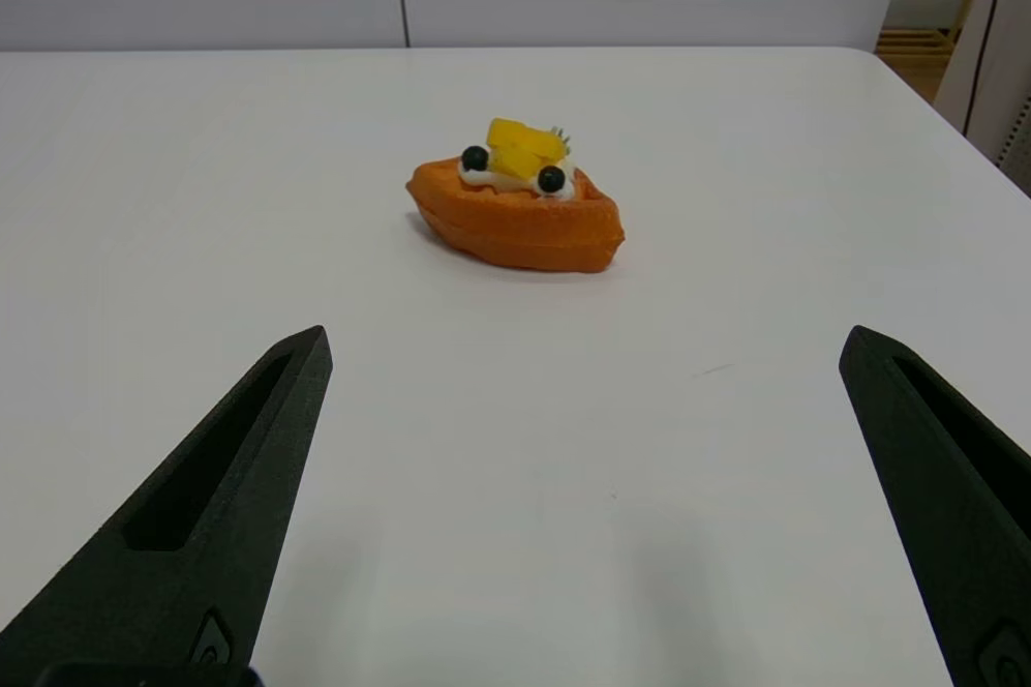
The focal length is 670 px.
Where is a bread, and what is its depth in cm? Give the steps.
Pixel: (517, 201)
Opposite edges: (477, 145), (558, 271)
Apparent size = sqrt((558 - 477)**2 + (271 - 145)**2) = 150 px
Real size ~ 6.8 cm
Depth = focal length * real size / apparent size = 670 * 6.8 / 150 = 30.4 cm
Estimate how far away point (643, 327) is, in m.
0.281
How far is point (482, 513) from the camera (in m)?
0.206
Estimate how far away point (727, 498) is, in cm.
20.9
